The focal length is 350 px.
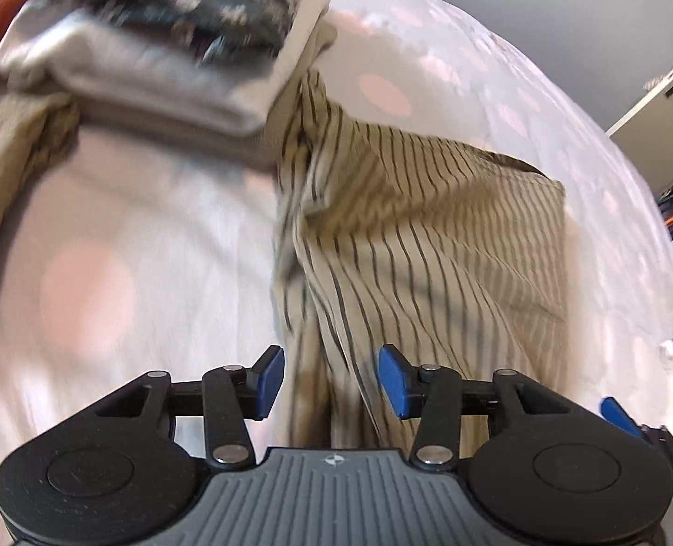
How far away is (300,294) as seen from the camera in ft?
0.68

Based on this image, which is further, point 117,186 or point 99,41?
point 117,186

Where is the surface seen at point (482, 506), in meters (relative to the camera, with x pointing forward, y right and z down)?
(0.046, 0.025, 0.041)

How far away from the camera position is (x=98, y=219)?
7.40 inches

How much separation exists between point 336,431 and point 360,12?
22.96 inches

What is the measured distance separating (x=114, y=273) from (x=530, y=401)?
0.716ft

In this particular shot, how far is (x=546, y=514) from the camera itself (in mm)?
39

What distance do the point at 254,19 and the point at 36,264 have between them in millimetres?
201

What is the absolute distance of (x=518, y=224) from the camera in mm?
322

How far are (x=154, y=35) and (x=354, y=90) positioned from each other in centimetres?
23.0

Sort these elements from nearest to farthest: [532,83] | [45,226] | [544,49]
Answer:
1. [45,226]
2. [532,83]
3. [544,49]

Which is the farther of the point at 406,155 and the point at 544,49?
the point at 544,49

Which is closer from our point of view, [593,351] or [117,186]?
[117,186]

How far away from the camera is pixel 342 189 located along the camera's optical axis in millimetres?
232

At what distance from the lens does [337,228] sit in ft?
0.74

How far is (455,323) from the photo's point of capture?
0.695 feet

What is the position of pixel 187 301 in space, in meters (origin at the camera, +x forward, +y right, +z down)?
(0.194, -0.090, 0.017)

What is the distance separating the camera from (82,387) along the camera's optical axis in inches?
5.84

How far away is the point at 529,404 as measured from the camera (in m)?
0.08

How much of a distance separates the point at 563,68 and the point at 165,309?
1938mm

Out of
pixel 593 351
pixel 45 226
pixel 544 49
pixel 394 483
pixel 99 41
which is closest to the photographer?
pixel 394 483

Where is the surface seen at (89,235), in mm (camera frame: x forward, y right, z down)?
(182, -161, -24)

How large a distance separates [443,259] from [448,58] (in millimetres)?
454
